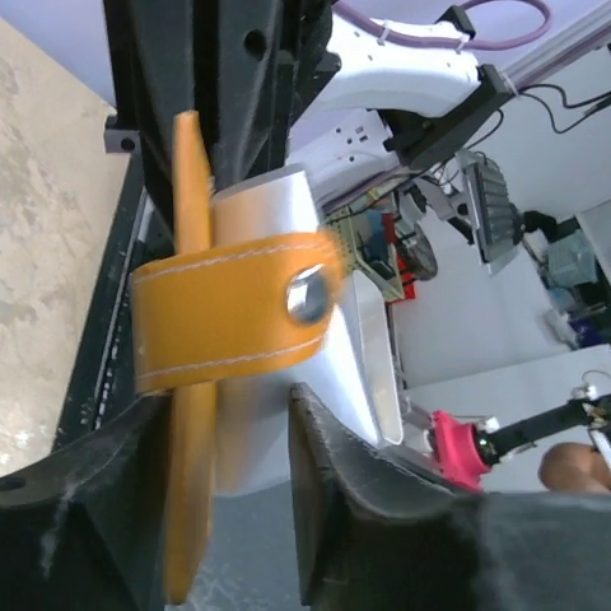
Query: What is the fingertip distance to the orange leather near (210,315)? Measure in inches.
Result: 1.4 inches
